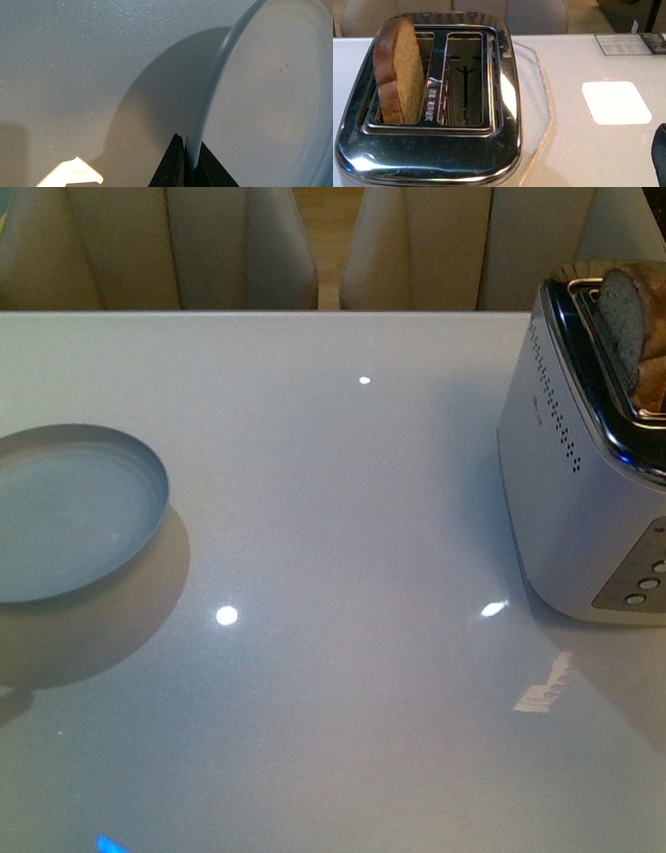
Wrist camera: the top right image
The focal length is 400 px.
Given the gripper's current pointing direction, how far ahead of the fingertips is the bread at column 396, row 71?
The bread at column 396, row 71: 20.4 centimeters.
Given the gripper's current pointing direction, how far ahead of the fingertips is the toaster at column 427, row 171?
The toaster at column 427, row 171: 12.4 centimeters.
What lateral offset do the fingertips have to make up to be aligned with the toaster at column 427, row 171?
It's 2.9 centimeters left.
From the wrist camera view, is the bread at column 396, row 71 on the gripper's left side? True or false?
True
